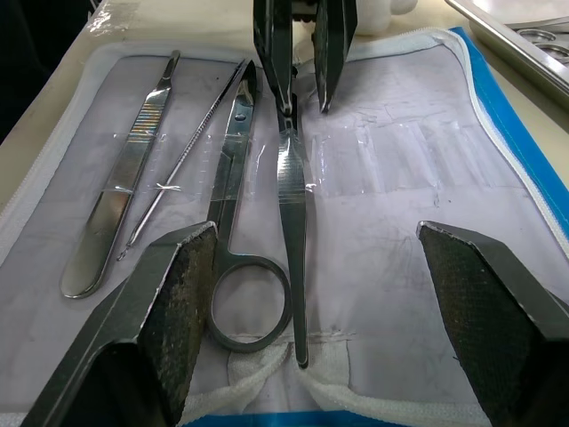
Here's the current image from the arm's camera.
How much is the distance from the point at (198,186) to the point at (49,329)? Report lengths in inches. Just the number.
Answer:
2.1
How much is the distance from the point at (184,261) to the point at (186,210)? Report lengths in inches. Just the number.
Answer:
1.0
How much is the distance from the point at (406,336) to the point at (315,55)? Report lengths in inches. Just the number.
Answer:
4.6
